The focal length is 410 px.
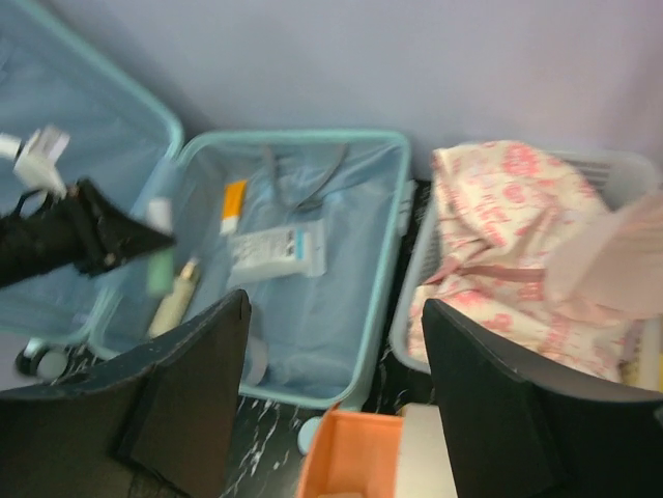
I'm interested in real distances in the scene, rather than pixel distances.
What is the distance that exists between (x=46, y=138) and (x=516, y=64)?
1.736ft

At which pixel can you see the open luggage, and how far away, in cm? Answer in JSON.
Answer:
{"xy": [301, 136], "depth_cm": 68.5}

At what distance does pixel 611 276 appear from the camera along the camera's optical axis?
0.389 meters

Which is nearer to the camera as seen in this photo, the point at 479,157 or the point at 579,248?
the point at 579,248

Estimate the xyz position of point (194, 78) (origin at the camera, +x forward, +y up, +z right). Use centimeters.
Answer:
(69.7, 30.2, -24.5)

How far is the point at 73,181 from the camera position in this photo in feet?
2.036

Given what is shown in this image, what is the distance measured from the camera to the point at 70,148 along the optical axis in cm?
61.3

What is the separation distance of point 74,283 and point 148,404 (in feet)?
1.979

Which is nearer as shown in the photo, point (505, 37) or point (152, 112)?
point (505, 37)

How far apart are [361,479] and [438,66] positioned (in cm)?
48.0

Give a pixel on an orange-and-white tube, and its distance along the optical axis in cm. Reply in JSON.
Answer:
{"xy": [235, 205], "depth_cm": 77.5}

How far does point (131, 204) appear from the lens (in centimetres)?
67.3

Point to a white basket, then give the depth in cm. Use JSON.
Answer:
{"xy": [622, 167], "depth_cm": 52.4}

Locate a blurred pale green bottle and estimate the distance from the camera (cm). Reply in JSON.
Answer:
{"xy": [161, 274], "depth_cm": 49.2}

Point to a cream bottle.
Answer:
[174,299]

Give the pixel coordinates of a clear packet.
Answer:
(275, 252)

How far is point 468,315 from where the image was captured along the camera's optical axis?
1.484ft

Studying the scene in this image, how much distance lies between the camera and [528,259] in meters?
0.483

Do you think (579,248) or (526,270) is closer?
(579,248)

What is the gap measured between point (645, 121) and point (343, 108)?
0.401m

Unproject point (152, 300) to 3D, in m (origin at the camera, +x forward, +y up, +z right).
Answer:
(0.673, -0.078, -0.305)

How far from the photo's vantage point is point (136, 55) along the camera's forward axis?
2.288 ft

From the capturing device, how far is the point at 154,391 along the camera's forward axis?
0.255 ft
